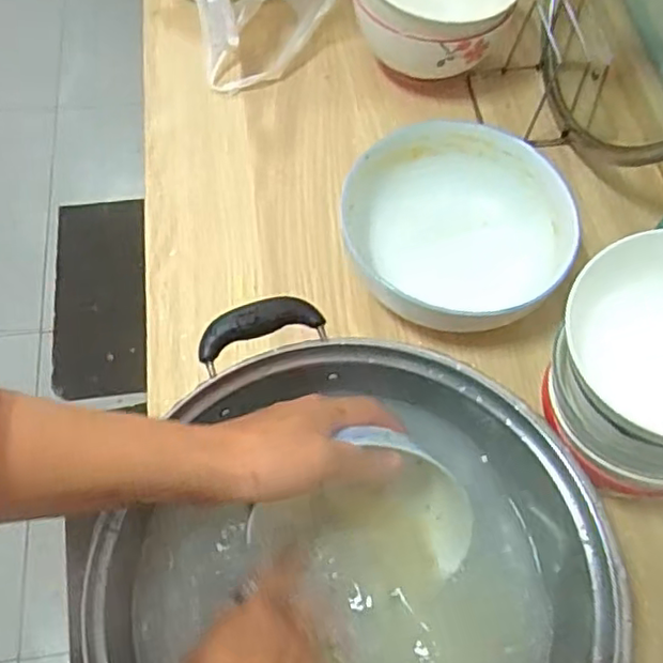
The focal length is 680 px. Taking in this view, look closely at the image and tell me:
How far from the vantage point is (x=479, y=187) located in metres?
0.576

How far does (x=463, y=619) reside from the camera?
0.387 m

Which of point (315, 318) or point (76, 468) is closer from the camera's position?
point (76, 468)

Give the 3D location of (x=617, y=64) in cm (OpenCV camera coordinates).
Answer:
(27.9, -26.1, 66.8)

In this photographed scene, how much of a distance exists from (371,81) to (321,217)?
0.165 meters

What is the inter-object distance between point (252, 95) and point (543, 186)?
0.288 meters

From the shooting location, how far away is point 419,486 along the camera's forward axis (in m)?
0.423

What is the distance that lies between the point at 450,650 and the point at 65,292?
1160 mm

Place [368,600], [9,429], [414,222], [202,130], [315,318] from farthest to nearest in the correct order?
[202,130] > [414,222] > [315,318] > [368,600] > [9,429]

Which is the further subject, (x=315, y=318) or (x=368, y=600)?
(x=315, y=318)

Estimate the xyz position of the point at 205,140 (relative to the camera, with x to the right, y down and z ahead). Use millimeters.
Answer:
(-116, -177, 633)

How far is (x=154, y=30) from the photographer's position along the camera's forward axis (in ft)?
2.291

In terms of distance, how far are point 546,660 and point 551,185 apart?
364 millimetres

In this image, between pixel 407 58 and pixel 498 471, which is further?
pixel 407 58

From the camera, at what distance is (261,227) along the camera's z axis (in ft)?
1.980

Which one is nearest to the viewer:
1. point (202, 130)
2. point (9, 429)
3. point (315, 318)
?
point (9, 429)

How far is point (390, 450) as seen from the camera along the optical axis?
1.188 ft

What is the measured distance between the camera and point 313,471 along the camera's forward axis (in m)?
0.332

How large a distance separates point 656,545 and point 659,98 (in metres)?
0.435

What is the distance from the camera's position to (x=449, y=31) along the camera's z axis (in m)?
0.581

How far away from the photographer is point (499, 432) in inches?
17.29

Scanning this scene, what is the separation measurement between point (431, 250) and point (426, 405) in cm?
18.1

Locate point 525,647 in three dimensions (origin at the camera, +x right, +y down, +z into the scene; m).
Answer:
(0.107, 0.175, 0.379)
